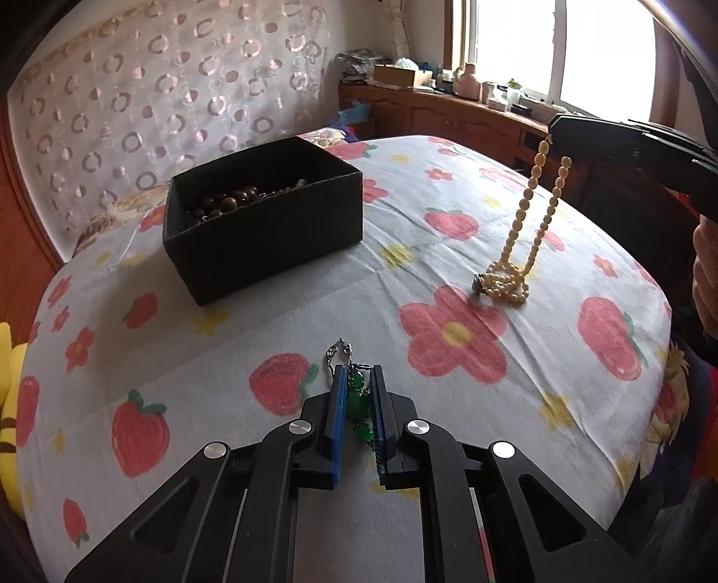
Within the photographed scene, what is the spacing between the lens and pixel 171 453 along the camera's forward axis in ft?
0.335

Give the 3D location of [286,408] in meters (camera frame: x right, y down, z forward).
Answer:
(-0.035, 0.050, 0.123)

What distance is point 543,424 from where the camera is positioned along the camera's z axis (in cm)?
11.2

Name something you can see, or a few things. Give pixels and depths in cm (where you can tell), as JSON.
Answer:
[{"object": "necklace", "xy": [520, 215]}, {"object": "green-stone bracelet", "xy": [357, 403]}, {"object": "cluttered wooden cabinet", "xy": [448, 112], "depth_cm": 116.7}, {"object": "flowered tablecloth", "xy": [448, 332], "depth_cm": 15.2}, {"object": "black box", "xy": [264, 242], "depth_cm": 15.8}]

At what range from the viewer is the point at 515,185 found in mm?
293

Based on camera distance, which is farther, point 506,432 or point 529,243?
point 529,243

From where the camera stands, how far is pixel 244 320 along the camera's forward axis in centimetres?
15.8

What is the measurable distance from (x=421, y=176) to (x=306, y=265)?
0.190 meters

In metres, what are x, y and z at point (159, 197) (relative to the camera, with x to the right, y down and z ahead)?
(-0.859, -0.465, 0.900)

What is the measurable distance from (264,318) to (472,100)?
5.780ft

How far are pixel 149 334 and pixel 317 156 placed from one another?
0.187 m

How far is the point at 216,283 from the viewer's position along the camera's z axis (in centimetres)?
15.8

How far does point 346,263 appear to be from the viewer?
7.46 inches

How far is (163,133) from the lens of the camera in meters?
1.216

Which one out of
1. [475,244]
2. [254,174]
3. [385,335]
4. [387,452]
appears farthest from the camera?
[254,174]

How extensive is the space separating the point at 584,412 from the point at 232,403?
0.197 meters

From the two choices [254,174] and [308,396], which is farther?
[254,174]

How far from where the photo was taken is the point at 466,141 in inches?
46.86
